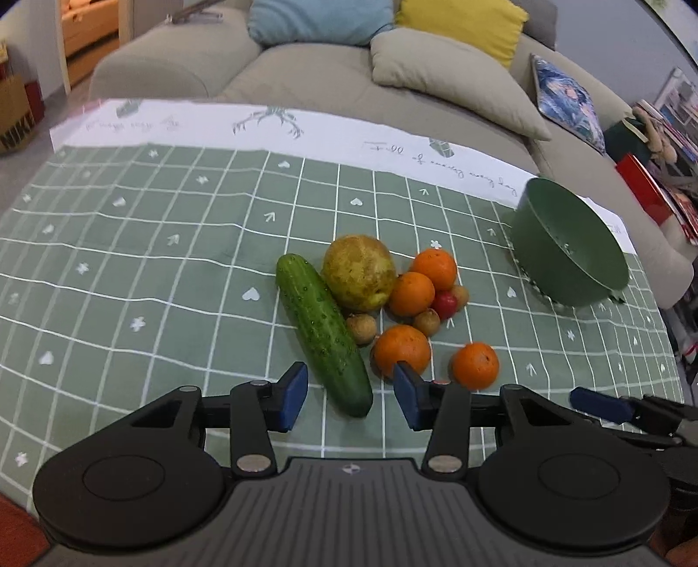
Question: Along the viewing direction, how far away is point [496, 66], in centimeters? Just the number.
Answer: 68.9

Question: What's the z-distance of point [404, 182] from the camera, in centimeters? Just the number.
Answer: 42.4

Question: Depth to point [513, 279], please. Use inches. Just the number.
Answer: 14.5

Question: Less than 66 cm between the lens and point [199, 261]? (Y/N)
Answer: Y

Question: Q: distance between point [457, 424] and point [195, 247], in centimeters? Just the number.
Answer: 29.0

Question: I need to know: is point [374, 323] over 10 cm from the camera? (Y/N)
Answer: Y

